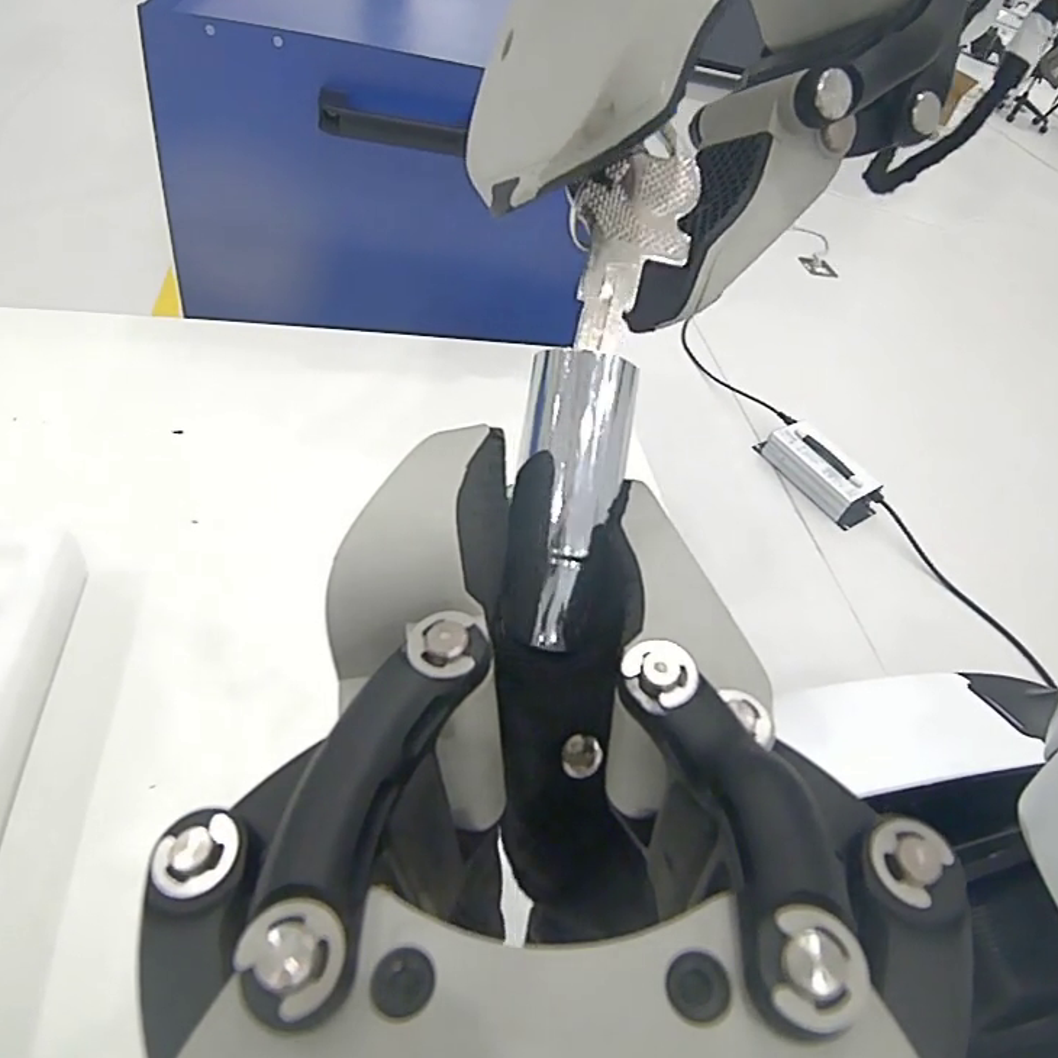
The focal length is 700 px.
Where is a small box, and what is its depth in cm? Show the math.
Location: (829, 473)
Opposite edges: (776, 431), (872, 516)
Apparent size = √((872 - 776)² + (516 - 431)²) = 128 px
Real size ≈ 28.8 cm
Distance = focal length × real size / apparent size = 700 × 28.8 / 128 = 157.5 cm
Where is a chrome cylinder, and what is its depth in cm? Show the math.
Location: (576, 478)
Opposite edges: (550, 648), (588, 350)
Apparent size = √((588 - 550)² + (648 - 350)²) = 300 px
Real size ≈ 4.9 cm
Distance = focal length × real size / apparent size = 700 × 4.9 / 300 = 11.4 cm
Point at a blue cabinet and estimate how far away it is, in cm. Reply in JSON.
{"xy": [350, 136], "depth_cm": 55.4}
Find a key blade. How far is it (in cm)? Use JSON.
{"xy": [603, 307], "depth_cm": 11.8}
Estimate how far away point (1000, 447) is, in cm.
198.6
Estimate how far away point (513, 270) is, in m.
0.678
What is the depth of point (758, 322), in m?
2.166
